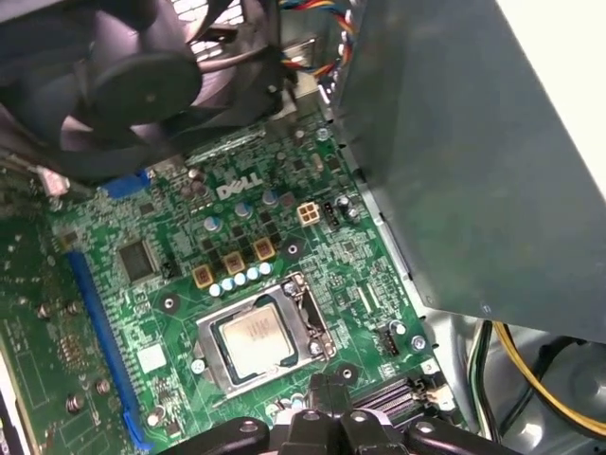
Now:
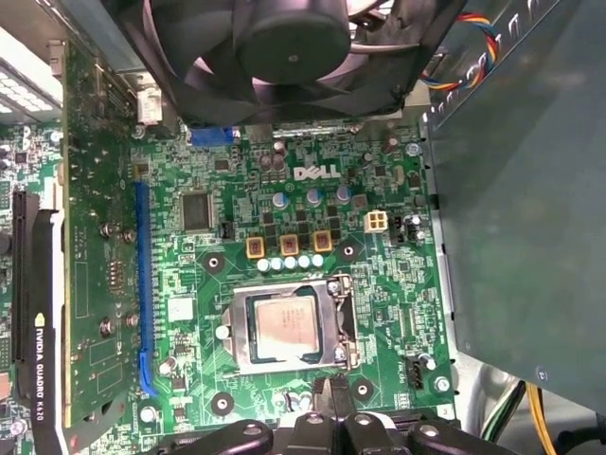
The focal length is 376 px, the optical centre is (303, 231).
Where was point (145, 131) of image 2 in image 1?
[60, 201]
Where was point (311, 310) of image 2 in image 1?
[275, 316]
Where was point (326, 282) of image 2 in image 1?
[280, 285]
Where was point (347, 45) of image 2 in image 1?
[196, 70]
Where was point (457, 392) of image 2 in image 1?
[437, 345]
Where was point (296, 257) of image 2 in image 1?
[244, 272]
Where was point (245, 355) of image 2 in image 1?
[227, 380]
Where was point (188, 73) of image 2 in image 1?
[61, 140]
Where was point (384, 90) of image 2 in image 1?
[261, 94]
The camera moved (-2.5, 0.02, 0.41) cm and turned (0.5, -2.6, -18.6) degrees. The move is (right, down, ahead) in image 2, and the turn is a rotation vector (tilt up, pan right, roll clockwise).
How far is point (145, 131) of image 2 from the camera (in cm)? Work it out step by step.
Match in image 1: (60, 201)
Lens distortion: small
With the camera's turn undone = (60, 201) rotated by (-0.5, 2.6, 18.6) degrees = (104, 134)
Parallax in x = 104 - 145 = -41 px
Pixels from centre = 104 - 303 = -199 px
Depth = (focal length * move right - pixels from centre * move ahead) / parallax = (376 * (-2.5) - (-199) * 0.41) / (-41) = (-940 - (-81.59)) / (-41) = -858.41 / (-41) = 20.9 cm
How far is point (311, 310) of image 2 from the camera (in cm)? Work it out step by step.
Match in image 1: (275, 316)
Lens distortion: small
With the camera's turn undone = (275, 316) rotated by (-0.5, 2.6, 18.6) degrees = (266, 308)
Parallax in x = 266 - 311 = -45 px
Pixels from centre = 266 - 303 = -37 px
Depth = (focal length * move right - pixels from centre * move ahead) / parallax = (376 * (-2.5) - (-37) * 0.41) / (-45) = (-940 - (-15.17)) / (-45) = -924.83 / (-45) = 20.6 cm
